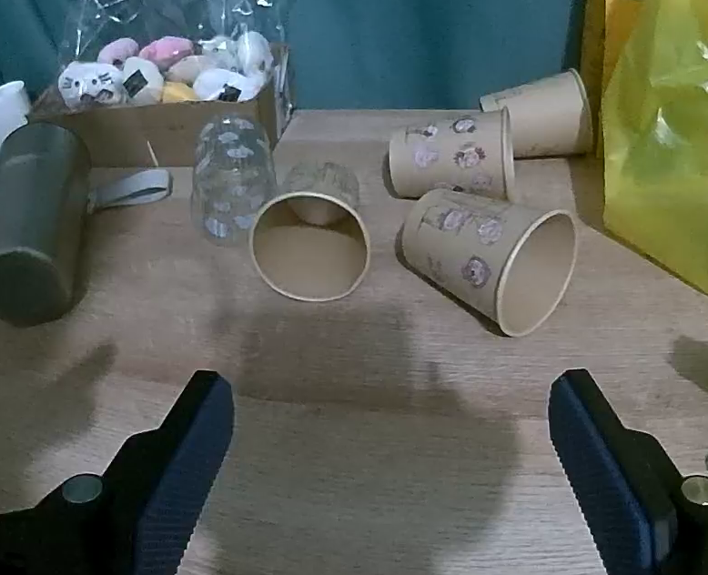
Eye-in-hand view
Looking at this photo, what's the depth of point [343, 220]? A rough figure will do. Answer in a sentence. From where the picture was taken, point [343, 220] is about 35 cm away.
Tell me how far it is between the wooden table at [399, 543] and point [323, 349]. A rough figure will do. Answer in a sentence. It may not be in the frame, in which case answer null. Taking depth into account, the wooden table at [399, 543] and point [323, 349] are 13 cm apart.
Where in the image can you see the grey metal flask? It may not be in the frame, in which case answer null. [34, 223]
So how far away from us is point [559, 195] in this picture? A rough figure will do. Answer in a sentence. Point [559, 195] appears at a camera distance of 41 cm.
At which pixel can you see a printed cup, and how far away, in cm? It may not be in the frame, in which case answer null. [491, 263], 28 cm
